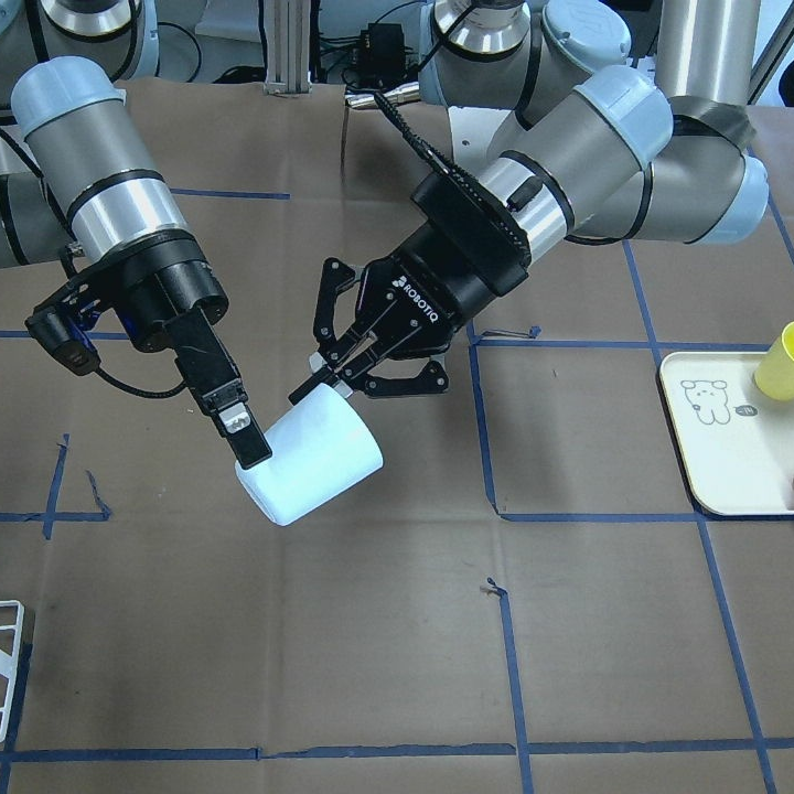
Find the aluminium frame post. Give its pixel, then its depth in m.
(287, 22), 1.091 m
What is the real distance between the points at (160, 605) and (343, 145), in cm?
71.3
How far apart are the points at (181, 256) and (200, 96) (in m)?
0.76
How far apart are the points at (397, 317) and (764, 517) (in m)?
0.58
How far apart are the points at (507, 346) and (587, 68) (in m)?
0.35
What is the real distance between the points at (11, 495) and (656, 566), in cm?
71.7
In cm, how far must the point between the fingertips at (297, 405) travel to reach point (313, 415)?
3.2
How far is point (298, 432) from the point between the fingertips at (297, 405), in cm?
3.8
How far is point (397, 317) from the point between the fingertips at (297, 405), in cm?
9.6
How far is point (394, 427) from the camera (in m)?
0.92
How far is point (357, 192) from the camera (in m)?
1.10
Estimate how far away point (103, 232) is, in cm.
52.6
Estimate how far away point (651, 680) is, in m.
0.79
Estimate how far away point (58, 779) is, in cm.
71.3
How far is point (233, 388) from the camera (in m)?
0.47
